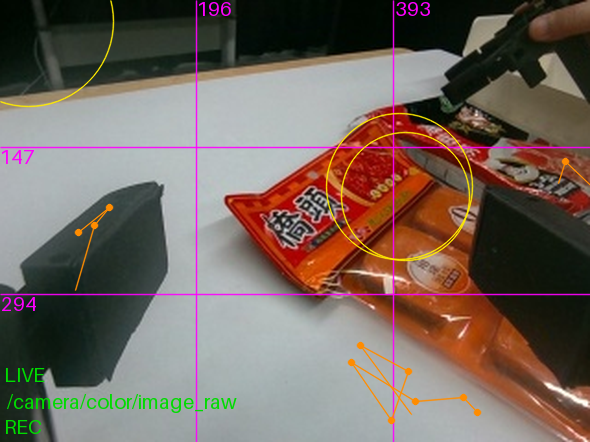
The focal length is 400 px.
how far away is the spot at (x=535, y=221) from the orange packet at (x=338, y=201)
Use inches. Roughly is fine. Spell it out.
Eight inches.
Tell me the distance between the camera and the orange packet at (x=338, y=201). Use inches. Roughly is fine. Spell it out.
Eleven inches.
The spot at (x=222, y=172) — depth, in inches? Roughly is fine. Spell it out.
Thirteen inches.
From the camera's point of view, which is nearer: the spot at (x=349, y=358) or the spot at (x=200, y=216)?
The spot at (x=349, y=358).
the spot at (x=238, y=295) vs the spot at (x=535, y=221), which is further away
The spot at (x=238, y=295).
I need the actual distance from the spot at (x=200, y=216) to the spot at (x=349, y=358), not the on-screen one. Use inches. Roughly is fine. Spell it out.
Five inches.
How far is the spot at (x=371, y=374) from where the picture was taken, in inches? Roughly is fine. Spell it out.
Eight inches.
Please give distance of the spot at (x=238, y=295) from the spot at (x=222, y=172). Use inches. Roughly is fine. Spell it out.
Five inches.
